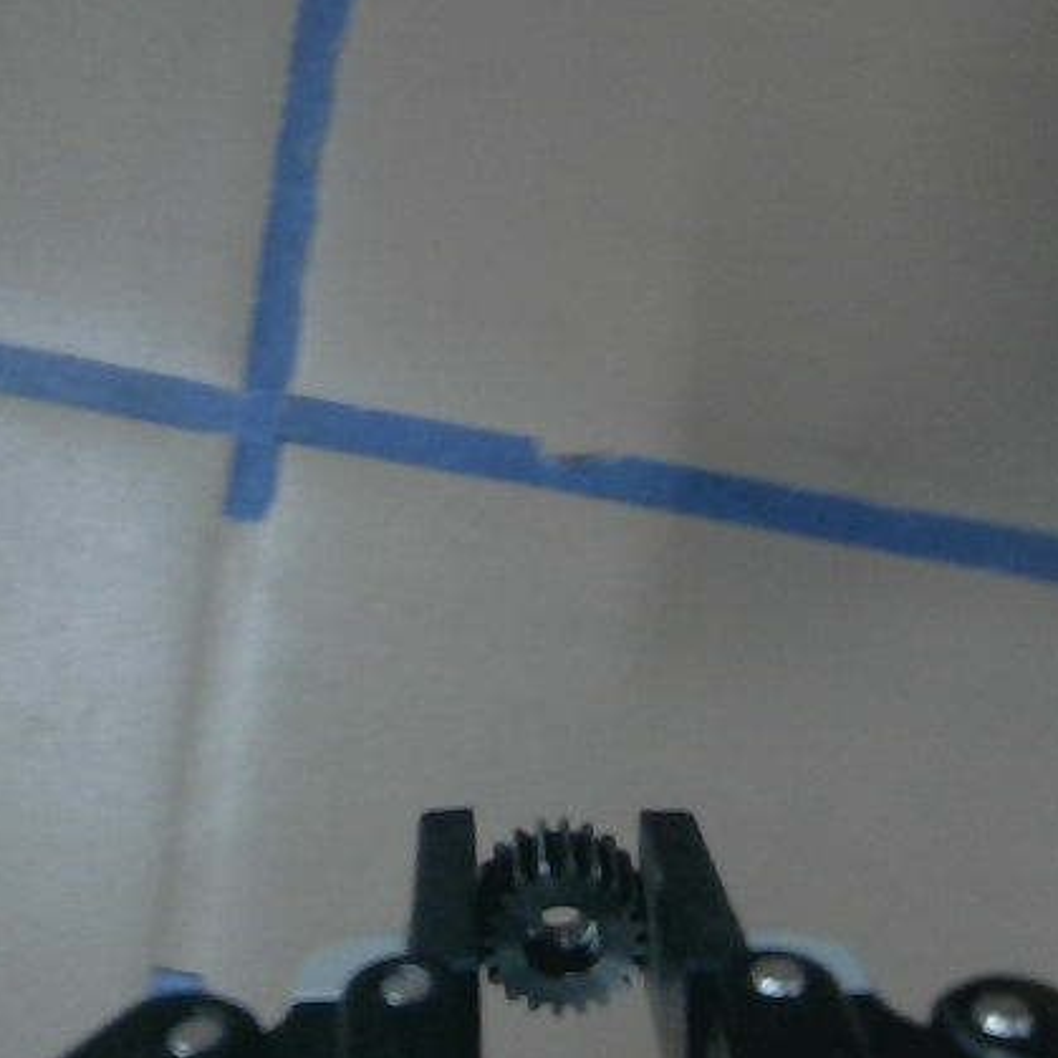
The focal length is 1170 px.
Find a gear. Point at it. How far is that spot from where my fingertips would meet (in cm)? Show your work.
Where the fingertips would meet: at (556, 885), depth ≈ 16.0 cm
Gear: at (561, 910), depth ≈ 13.7 cm
Forward = object depth - fingertip depth = 13.7 - 16.0 = -2.3 cm
Right of the fingertips ≈ -0.1 cm
Down from the fingertips ≈ -0.5 cm
Distance = √(forward² + right² + down²) = √((-2.3)² + (-0.1)² + (-0.5)²) = 2.4 cm
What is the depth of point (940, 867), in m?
0.246
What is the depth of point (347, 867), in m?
0.248
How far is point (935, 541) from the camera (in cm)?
23.5
